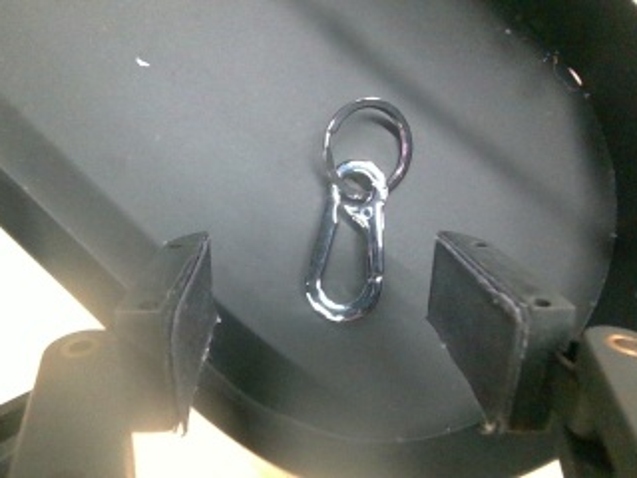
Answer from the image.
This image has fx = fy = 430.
Question: From this vantage point, how far off is the key clip near <351, 239>, in centimetres? Format: JSON
Answer: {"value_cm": 14.0}

Question: The spot at pixel <510, 275> and the spot at pixel <620, 116>: which of them is farther from the lens? Format: JSON
Answer: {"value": "spot at pixel <620, 116>"}

Question: Range to the black tray near <110, 120>, in centimetres? Format: JSON
Answer: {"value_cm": 13.5}

Question: How far does the camera sit from the spot at pixel <213, 457>, in centimetres? Format: JSON
Answer: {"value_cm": 13.5}

Question: Is the spot at pixel <178, 347> at a shallower depth than the spot at pixel <452, 383>? Format: JSON
Answer: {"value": true}

Question: How far away does the spot at pixel <618, 319> sit from the point where this was shot, in centimetres? Format: JSON
Answer: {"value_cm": 13.5}

Question: What is the distance between the camera and the spot at pixel <317, 138>, in centimetres? Format: JSON
Answer: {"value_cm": 14.0}

Question: distance from the key clip near <351, 239> to the black tray near <110, 120>, in centimetres? Format: JSON
Answer: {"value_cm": 8.7}

